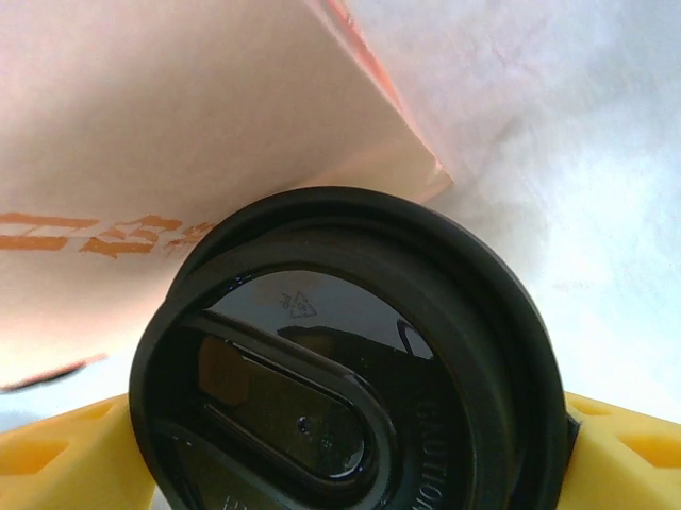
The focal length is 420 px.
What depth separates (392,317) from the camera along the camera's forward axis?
2.63 inches

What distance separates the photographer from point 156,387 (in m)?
0.081

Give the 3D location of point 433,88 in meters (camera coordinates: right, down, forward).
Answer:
(0.042, -0.071, 0.177)

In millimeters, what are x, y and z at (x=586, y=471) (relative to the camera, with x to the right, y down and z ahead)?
(41, 35, 68)

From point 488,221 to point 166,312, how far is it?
0.448 ft

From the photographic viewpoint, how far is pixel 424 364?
0.214 feet

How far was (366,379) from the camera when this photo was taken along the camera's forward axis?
69mm

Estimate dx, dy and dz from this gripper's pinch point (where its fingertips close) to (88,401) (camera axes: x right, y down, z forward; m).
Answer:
(-0.161, 0.059, 0.176)

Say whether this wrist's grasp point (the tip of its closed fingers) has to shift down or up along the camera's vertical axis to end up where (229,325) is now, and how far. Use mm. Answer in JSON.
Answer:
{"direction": "up", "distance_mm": 23}

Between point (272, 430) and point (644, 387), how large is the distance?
0.151 meters

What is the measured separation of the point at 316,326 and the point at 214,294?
0.064 ft

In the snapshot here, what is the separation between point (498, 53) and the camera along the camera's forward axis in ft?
0.548

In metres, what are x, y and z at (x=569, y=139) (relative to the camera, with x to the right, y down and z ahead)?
(0.090, -0.045, 0.160)

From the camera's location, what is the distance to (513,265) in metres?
0.170

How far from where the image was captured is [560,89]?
0.524ft

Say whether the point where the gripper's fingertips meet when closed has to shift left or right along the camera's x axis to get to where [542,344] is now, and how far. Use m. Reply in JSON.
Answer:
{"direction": "right", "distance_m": 0.032}

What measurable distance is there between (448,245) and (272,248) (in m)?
0.030

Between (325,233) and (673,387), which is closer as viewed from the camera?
(325,233)

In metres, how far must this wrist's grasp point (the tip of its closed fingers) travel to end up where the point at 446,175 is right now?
0.112

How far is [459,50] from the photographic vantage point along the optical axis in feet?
0.565

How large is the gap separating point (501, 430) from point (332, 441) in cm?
2.8

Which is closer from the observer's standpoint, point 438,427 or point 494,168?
point 438,427

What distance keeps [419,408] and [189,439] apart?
0.147ft

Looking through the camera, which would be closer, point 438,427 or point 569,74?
point 438,427

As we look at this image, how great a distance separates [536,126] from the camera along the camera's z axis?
164mm
